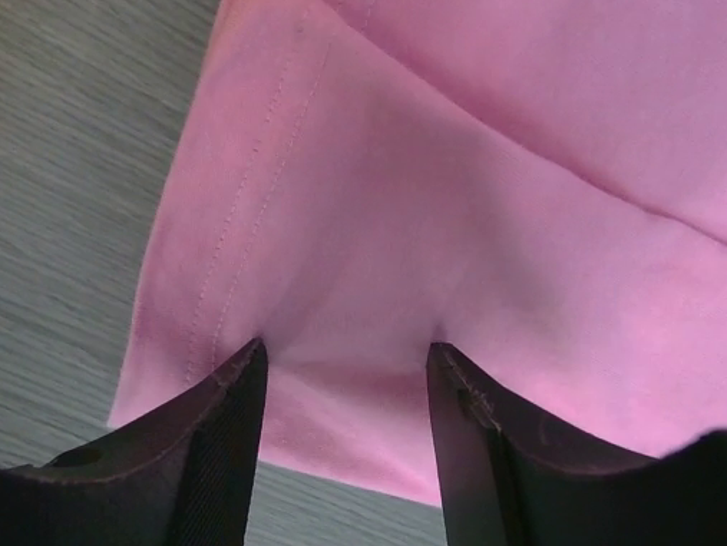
(1) i need the depth for pixel (x=445, y=212)
[millimeters] A rough figure will do.
Solution: roughly 137 millimetres
(2) Depth-wise, which is further back, pixel (x=91, y=111) or pixel (x=504, y=496)?
Solution: pixel (x=91, y=111)
(3) Work out which of pixel (x=568, y=470) and pixel (x=578, y=174) is closer to the camera.
Solution: pixel (x=568, y=470)
(4) Can you measure pixel (x=568, y=470) to pixel (x=578, y=174), in millimeters? A rough figure will do.
Solution: roughly 91 millimetres
(5) Which is nearest the camera out of pixel (x=671, y=298) and pixel (x=668, y=55)?
Solution: pixel (x=668, y=55)
(6) How much is the distance from pixel (x=91, y=111) to pixel (x=504, y=496), in millimeters? A rough figure will do.
Solution: roughly 115 millimetres
